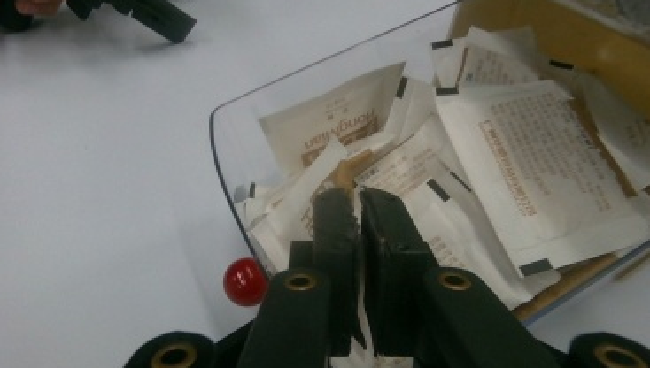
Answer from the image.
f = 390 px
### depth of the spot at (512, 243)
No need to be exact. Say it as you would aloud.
eleven centimetres

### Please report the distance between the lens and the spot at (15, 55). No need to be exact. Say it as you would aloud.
twenty-seven centimetres

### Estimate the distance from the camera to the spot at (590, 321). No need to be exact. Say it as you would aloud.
sixteen centimetres

